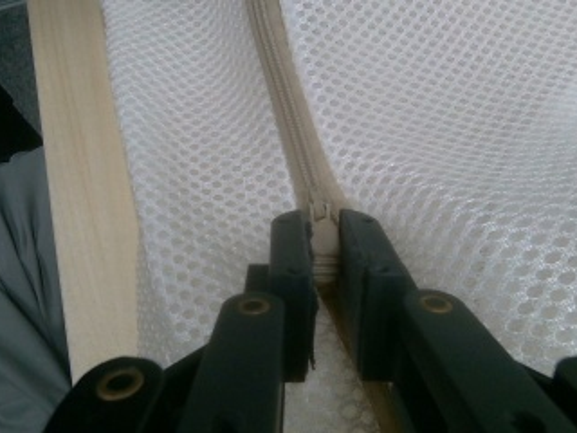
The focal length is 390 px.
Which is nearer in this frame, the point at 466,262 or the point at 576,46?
the point at 466,262

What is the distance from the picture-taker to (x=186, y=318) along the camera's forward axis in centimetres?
10.5

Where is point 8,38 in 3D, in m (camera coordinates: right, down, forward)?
(-0.736, -0.466, 1.014)

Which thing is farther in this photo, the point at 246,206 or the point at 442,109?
the point at 442,109

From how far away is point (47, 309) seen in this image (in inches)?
8.16

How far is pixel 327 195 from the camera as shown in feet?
0.35

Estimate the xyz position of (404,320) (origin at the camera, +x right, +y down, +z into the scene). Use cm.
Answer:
(2.0, 1.8, 6.7)

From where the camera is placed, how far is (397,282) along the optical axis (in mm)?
72

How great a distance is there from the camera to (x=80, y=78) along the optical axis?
6.76 inches

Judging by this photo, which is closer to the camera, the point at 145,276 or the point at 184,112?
the point at 145,276

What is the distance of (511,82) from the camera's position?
0.14m

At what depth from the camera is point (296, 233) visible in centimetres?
8.7

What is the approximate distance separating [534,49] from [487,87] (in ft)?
0.09

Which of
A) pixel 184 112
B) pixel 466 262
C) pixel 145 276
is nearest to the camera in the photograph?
pixel 466 262

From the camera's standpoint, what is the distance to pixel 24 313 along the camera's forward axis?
203 mm

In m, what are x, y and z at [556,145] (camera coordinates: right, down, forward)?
(0.082, -0.022, 0.119)

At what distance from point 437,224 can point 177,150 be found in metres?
0.10

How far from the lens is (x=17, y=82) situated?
96.9 cm

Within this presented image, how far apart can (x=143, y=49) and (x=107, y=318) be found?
112mm

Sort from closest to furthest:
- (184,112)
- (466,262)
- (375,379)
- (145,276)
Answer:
(375,379)
(466,262)
(145,276)
(184,112)

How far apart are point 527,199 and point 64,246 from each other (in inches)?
6.22

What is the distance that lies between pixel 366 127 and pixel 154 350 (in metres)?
0.10
